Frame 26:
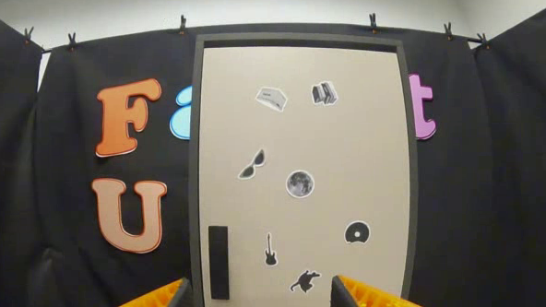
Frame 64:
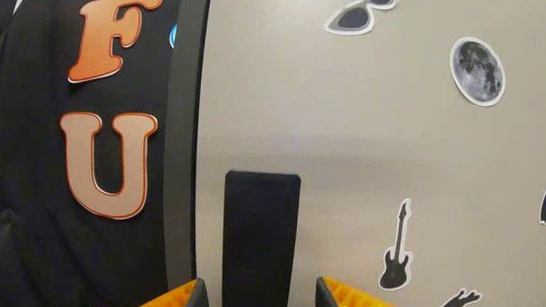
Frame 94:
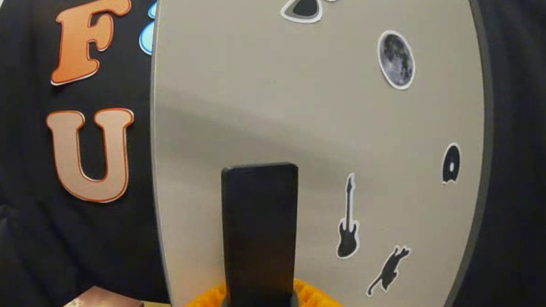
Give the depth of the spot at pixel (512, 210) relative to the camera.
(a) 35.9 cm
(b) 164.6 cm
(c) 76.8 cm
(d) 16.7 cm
(c)
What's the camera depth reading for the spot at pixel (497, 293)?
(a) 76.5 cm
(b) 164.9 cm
(a)
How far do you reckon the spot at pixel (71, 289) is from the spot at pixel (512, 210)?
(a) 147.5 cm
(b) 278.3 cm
(a)
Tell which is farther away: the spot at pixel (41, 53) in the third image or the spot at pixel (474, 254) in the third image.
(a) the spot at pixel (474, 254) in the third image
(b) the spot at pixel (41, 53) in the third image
(a)
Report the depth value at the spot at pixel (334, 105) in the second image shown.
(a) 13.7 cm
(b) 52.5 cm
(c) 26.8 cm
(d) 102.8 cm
(a)
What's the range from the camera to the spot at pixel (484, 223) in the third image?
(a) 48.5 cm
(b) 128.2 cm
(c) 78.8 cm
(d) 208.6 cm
(c)
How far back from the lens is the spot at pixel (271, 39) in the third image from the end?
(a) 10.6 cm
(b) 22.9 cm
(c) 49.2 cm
(c)
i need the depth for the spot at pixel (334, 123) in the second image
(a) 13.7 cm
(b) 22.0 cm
(a)
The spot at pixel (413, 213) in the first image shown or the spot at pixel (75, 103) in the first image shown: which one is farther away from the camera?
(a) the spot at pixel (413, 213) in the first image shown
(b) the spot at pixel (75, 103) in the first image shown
(b)
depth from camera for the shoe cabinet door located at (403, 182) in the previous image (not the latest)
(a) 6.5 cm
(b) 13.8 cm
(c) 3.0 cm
(b)
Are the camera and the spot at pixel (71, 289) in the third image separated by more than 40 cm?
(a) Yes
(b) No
(a)
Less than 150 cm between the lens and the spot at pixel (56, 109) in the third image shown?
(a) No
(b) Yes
(b)
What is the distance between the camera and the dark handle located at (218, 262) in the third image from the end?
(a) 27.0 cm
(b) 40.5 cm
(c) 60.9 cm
(b)
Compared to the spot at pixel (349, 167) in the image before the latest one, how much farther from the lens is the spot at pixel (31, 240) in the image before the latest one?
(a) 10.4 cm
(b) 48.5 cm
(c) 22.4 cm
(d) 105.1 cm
(b)
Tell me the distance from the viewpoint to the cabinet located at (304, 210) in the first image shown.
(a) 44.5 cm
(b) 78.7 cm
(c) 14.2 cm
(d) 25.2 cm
(a)
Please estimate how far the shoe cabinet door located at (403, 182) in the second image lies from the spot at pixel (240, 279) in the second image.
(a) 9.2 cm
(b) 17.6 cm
(a)
